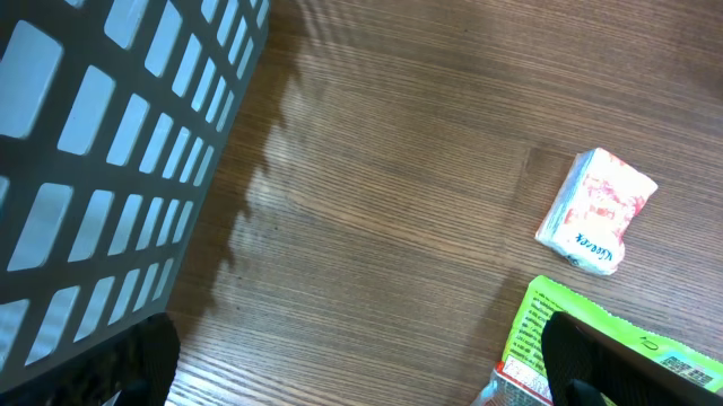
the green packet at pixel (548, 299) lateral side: right
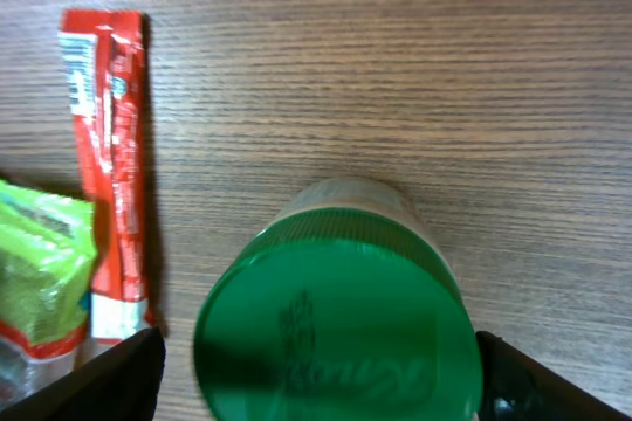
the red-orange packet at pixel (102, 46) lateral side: left
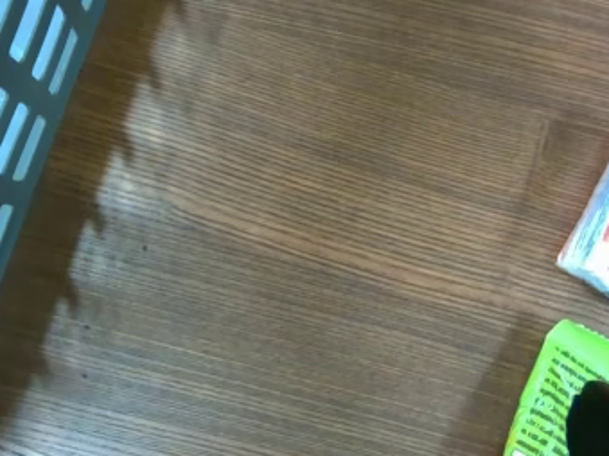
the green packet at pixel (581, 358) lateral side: right
